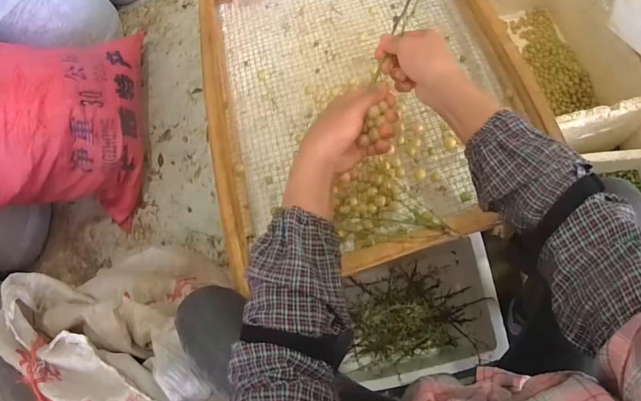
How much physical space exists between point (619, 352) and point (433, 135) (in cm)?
41.6

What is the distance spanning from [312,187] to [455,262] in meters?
0.554

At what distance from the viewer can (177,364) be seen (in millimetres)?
538

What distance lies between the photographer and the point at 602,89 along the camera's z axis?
0.835m

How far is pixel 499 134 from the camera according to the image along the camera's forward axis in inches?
13.82

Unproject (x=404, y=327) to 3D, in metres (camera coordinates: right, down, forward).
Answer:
(0.149, 0.236, 0.720)

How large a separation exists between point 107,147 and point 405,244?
29.58 inches

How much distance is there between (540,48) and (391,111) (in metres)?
0.768

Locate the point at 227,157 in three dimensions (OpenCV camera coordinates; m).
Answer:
(-0.133, -0.059, 0.577)

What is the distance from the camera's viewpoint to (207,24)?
25.82 inches

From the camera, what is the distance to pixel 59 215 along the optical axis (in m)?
1.141

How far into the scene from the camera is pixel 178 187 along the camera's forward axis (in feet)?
3.530

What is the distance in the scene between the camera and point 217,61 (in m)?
0.640

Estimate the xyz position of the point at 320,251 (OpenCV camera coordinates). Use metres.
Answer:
(0.000, 0.048, 0.382)

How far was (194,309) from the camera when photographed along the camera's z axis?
44.7 centimetres

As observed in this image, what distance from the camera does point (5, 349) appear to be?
50.8 cm
